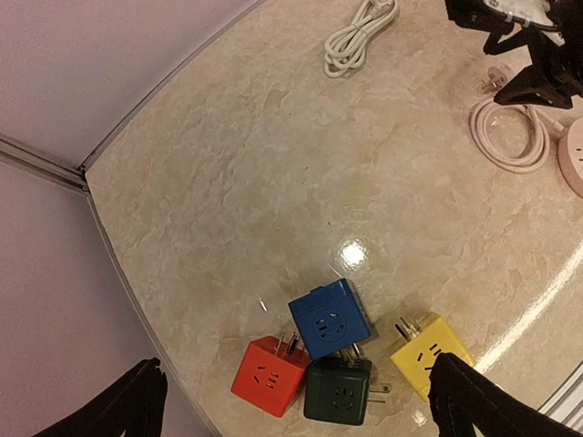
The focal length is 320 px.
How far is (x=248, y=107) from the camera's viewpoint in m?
0.427

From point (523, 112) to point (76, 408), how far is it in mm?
617

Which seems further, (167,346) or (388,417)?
(167,346)

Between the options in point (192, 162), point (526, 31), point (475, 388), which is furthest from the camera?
point (192, 162)

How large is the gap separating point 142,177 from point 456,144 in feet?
1.440

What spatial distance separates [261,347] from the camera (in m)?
0.291

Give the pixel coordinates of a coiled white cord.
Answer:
(355, 41)

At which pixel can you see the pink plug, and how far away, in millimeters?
(495,80), 316 millimeters

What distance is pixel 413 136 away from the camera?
35.1 centimetres

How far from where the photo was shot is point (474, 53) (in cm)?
35.0

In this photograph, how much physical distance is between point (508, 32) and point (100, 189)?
0.588m

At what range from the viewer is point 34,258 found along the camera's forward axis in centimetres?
33.3

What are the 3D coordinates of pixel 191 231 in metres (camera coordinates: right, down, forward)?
(-0.132, 0.016, 0.407)

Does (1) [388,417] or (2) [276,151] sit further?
(2) [276,151]

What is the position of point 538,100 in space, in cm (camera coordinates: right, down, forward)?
(22.3, -10.7, 21.7)

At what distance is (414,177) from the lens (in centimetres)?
34.1

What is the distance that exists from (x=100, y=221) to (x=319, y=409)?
1.459 feet

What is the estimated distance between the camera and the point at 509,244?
0.292 meters

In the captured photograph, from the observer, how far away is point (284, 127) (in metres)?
0.402
